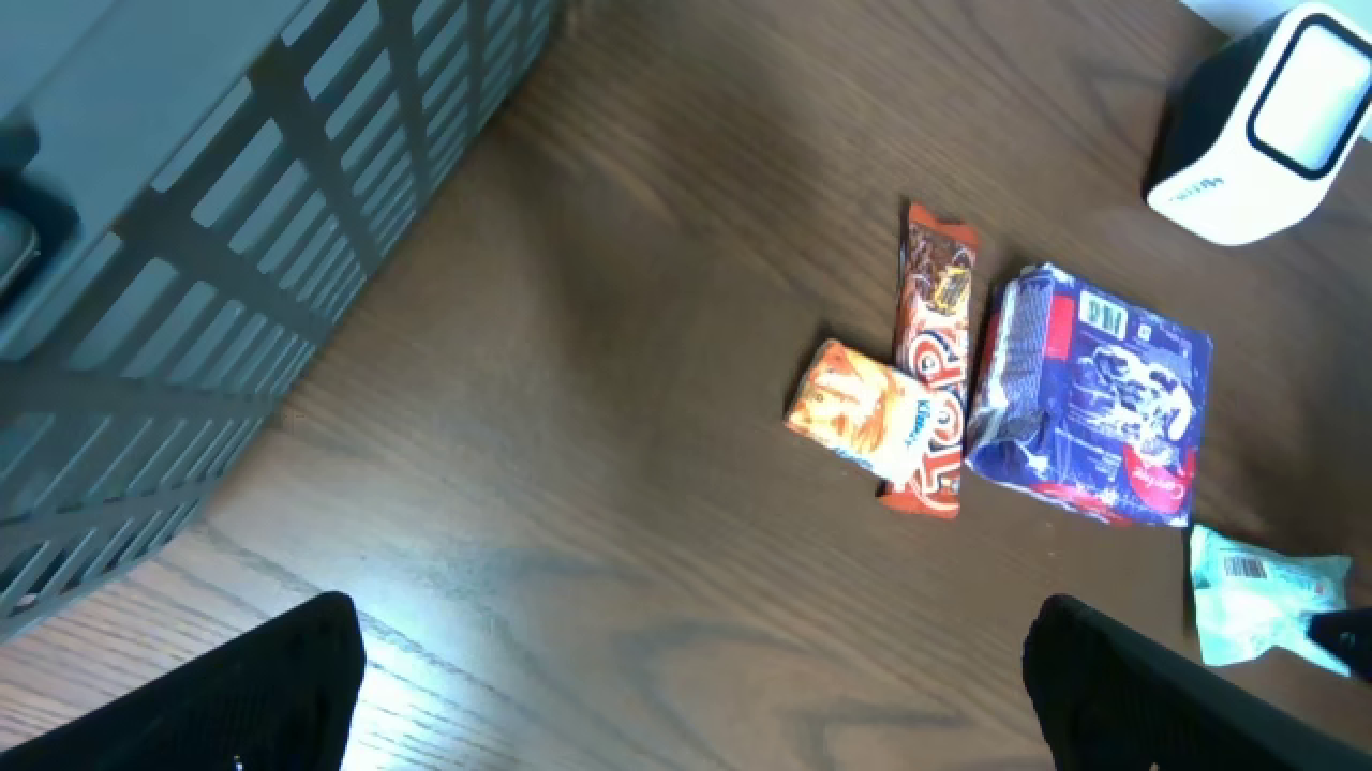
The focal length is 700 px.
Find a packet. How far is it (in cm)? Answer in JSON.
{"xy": [940, 243], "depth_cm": 40.9}
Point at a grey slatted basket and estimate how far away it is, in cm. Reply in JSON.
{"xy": [174, 328], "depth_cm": 17.4}
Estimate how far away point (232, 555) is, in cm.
31.7
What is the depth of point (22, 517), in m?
0.16
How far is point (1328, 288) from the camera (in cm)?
51.8
